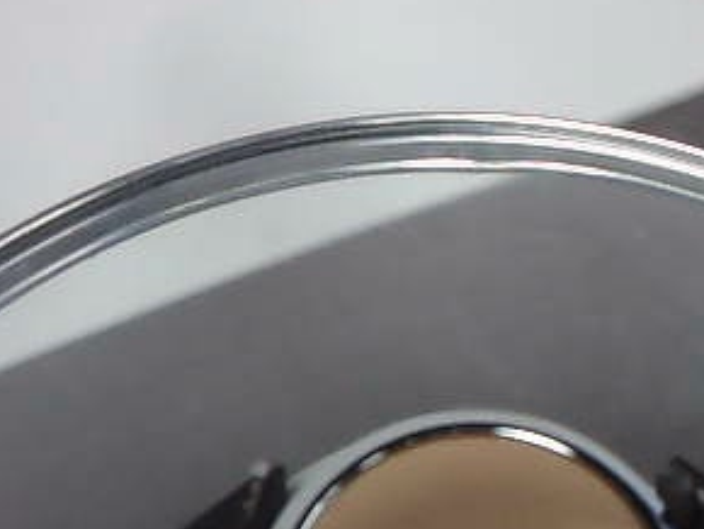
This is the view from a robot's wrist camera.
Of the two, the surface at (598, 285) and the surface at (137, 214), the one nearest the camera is the surface at (137, 214).
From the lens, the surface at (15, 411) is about 77 cm away.
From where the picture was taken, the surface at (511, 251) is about 76 cm away.
